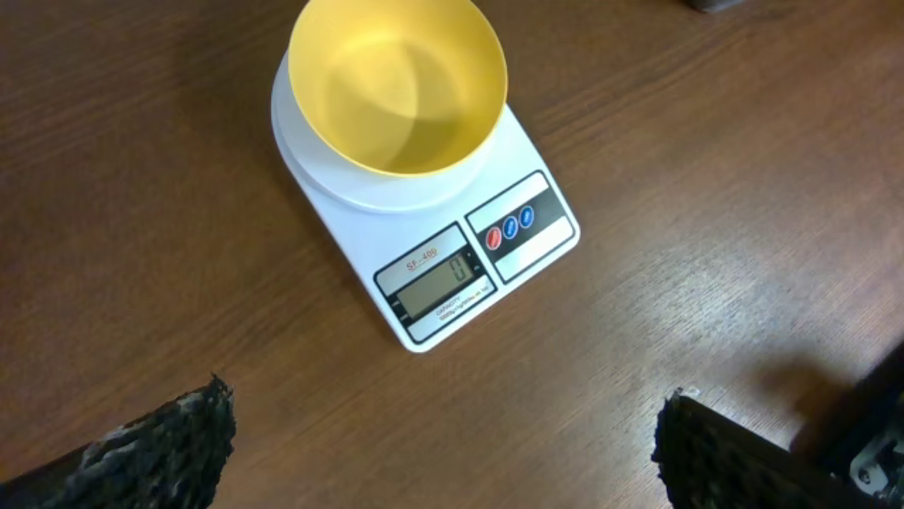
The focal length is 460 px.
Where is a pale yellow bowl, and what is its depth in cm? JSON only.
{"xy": [400, 77], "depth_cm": 29.3}
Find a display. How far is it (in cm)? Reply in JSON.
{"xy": [449, 273], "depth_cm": 30.9}
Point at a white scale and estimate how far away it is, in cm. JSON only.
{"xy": [447, 235], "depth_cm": 30.9}
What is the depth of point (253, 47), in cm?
31.8
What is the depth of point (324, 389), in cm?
30.2
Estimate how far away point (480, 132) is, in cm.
27.0
